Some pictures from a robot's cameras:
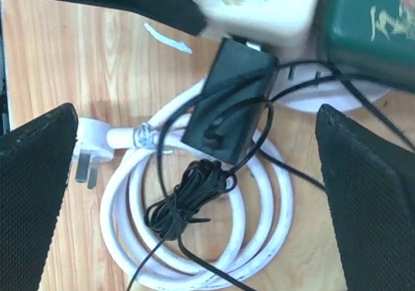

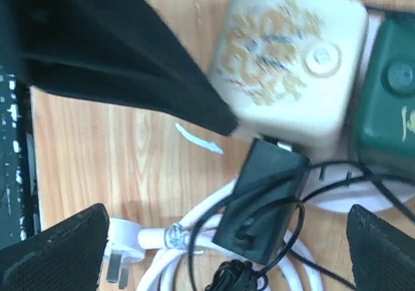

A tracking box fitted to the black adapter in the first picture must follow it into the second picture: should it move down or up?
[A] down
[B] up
[A]
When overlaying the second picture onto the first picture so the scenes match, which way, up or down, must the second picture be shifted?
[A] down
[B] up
[B]
